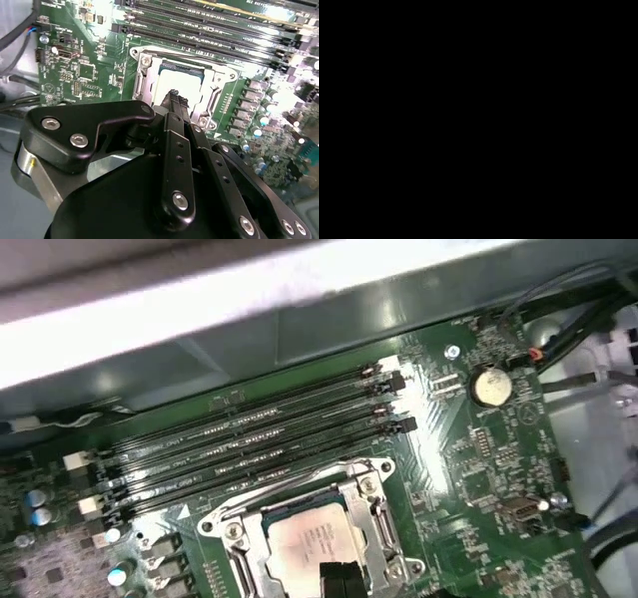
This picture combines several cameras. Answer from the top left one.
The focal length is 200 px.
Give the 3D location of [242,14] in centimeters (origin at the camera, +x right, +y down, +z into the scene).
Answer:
(6.9, -8.6, 16.0)

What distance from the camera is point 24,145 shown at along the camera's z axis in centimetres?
7.1

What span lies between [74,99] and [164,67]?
104 mm

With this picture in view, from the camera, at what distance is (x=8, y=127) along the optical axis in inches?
9.25

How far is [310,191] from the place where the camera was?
8.05 inches

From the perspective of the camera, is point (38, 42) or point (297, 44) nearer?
point (297, 44)

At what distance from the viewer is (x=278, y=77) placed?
7.17 inches

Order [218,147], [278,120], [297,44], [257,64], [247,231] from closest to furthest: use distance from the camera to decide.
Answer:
[247,231] < [218,147] < [297,44] < [257,64] < [278,120]

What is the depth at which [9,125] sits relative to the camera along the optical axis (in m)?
0.238

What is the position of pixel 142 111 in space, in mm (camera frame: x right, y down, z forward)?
(-9, -4, 110)

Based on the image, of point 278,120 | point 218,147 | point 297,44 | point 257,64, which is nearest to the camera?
point 218,147

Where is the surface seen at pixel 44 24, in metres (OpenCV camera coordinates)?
(-0.105, -0.087, 0.180)

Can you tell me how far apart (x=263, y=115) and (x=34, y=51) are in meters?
0.246

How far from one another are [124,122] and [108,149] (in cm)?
1.6

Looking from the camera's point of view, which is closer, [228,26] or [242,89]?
[228,26]

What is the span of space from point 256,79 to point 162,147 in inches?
5.51

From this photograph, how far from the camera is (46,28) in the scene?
0.594ft

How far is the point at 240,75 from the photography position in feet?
0.606

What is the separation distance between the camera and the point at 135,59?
18.7 cm

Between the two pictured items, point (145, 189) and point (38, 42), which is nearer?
point (145, 189)

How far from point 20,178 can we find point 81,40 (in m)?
0.146

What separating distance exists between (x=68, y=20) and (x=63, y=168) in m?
0.160

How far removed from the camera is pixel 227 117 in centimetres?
20.5
